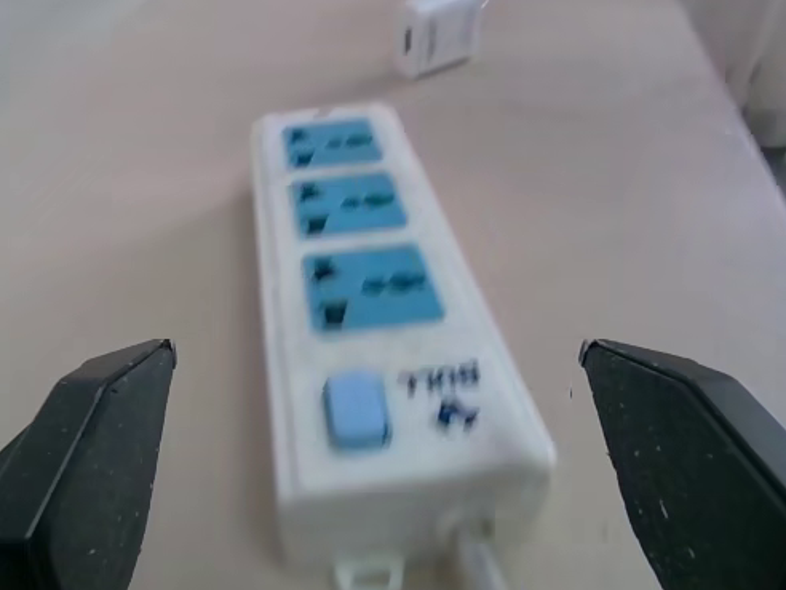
Question: How wide should I open the fingers to get around the strip (millimeters)? A rough figure will do. Tell me briefly.
Answer: Maybe 55 millimetres.

Question: Taking depth into account, what's the distance between the strip and the charger (millimeters)? A rough figure will do. Tell me briefly.
Answer: Looks like 198 millimetres.

Question: In this picture, how far from the camera is the strip (millimeters)? A rough figure will do. Answer in a sentence.
Answer: It's about 157 millimetres away.

